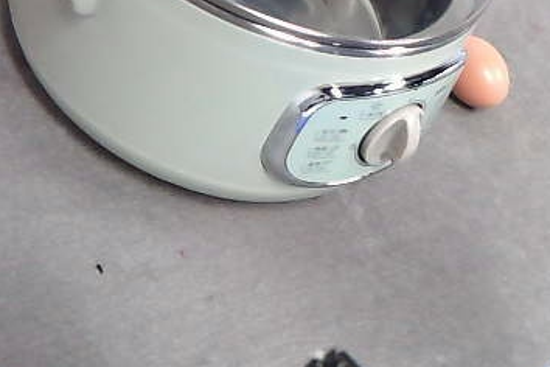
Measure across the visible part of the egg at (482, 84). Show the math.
Real span ≈ 4.9 cm
Opposite edges: (476, 108), (493, 45)
Apparent span = √((493 − 476)² + (108 − 45)²) = 65 px
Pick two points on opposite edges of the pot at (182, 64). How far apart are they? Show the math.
Real span ≈ 22.7 cm
Opposite edges: (14, 31), (468, 31)
Apparent span = 468 − 14 = 454 px
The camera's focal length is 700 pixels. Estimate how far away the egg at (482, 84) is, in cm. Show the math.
Distance = focal length × real span / apparent span = 700 × 4.9 / 65 = 52.8 cm
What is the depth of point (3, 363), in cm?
31.3
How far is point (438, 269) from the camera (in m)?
0.441
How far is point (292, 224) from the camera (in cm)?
41.4
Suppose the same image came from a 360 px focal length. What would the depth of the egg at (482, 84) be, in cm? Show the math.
Distance = focal length × real span / apparent span = 360 × 4.9 / 65 = 27.1 cm
